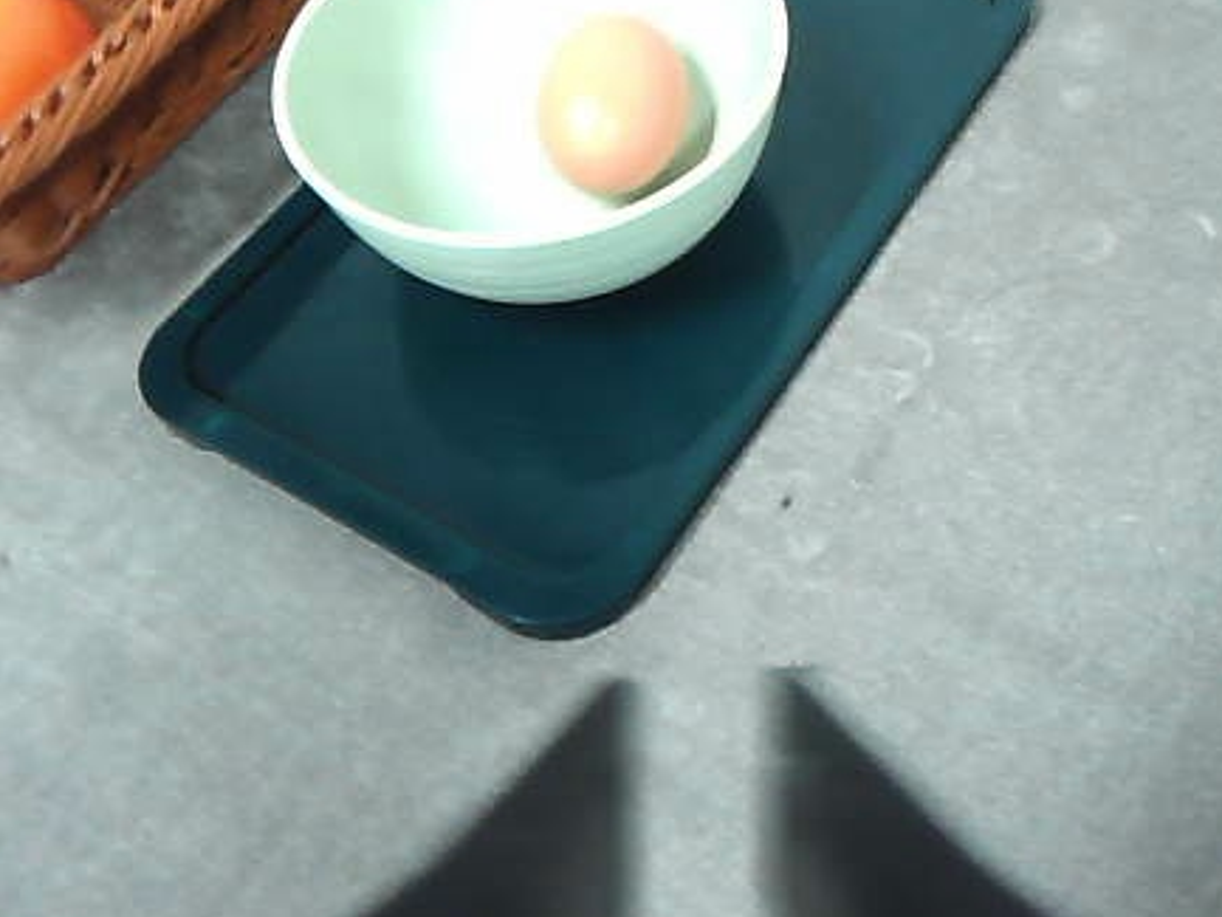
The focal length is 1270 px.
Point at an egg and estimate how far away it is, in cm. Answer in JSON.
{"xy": [613, 102], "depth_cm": 35.0}
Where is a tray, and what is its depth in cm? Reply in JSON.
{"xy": [526, 452], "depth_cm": 33.5}
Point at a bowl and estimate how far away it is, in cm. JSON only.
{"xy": [413, 57], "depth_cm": 37.0}
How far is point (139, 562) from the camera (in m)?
0.33
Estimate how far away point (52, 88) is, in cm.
34.2
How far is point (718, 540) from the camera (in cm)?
32.1
